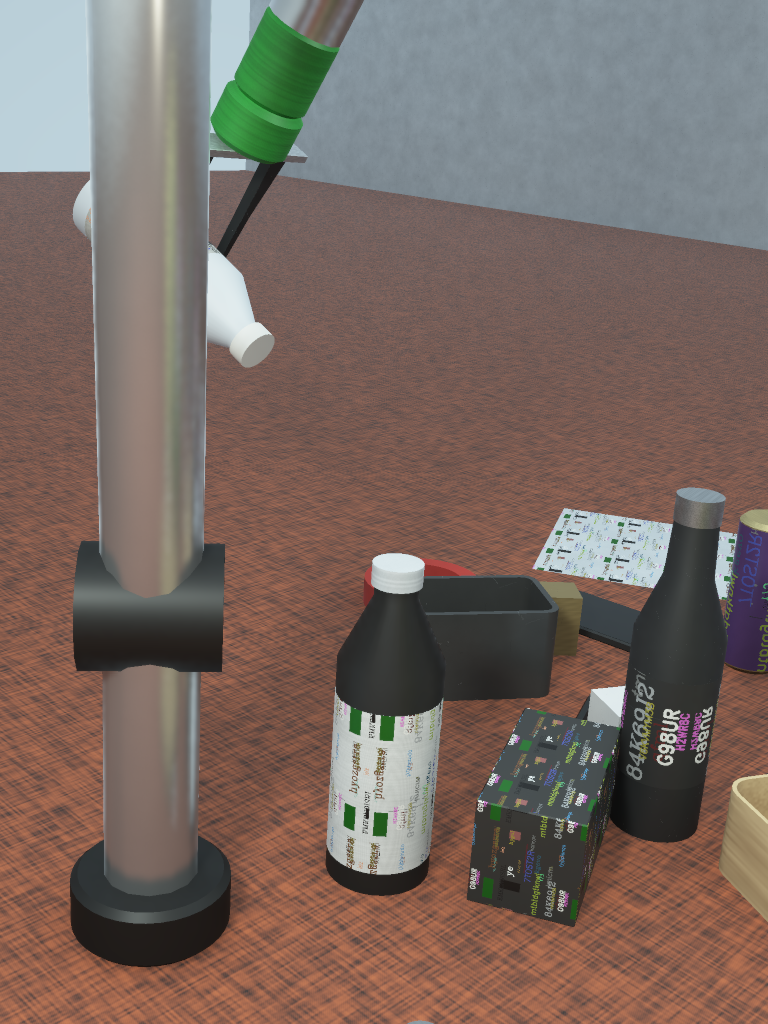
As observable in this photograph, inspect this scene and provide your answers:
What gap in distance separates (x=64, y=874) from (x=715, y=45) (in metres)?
3.97

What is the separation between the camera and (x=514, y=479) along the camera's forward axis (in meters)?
1.59

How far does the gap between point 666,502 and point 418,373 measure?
0.68 m

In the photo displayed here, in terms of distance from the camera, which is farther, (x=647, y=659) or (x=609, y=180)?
(x=609, y=180)

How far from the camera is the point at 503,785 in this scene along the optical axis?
0.77 meters

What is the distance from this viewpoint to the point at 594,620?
45.94 inches

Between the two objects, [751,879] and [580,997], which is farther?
[751,879]

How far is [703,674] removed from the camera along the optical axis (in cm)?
80.7

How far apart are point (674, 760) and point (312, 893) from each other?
246 mm

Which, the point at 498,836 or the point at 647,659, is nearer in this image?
the point at 498,836

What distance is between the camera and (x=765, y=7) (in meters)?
3.98

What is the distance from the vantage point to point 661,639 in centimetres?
80.5

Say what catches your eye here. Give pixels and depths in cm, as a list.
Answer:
- bin [492,638]: 100.5 cm

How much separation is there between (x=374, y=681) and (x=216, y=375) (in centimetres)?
135.1

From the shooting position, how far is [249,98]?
83.5 centimetres

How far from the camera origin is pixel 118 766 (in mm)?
679

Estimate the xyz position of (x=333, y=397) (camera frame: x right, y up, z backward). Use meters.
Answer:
(-0.076, 0.172, -1.929)

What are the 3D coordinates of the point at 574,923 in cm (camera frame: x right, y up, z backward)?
(11.2, -24.1, -75.2)
